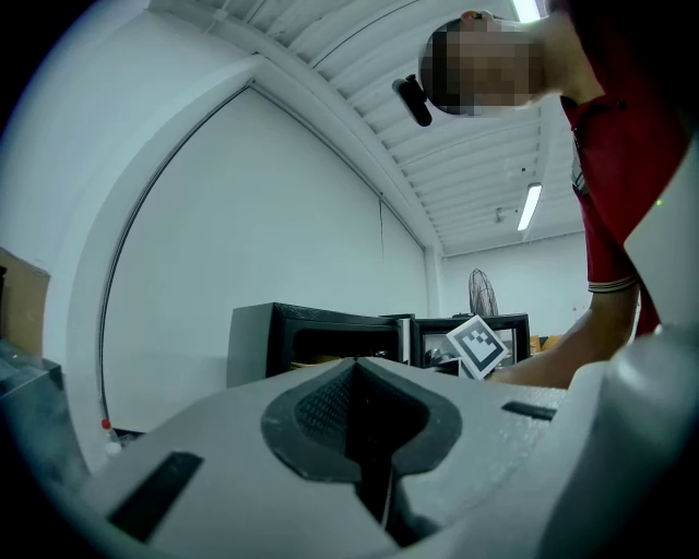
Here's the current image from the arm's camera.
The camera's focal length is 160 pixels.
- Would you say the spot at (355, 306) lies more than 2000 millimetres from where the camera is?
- no
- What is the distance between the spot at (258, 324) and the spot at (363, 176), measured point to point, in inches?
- 74.7 inches
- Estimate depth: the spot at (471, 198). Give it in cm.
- 218.8 centimetres
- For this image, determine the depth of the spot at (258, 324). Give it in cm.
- 24.0 centimetres
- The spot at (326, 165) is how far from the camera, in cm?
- 125.9 centimetres
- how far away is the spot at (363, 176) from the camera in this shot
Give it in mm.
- 1667 millimetres
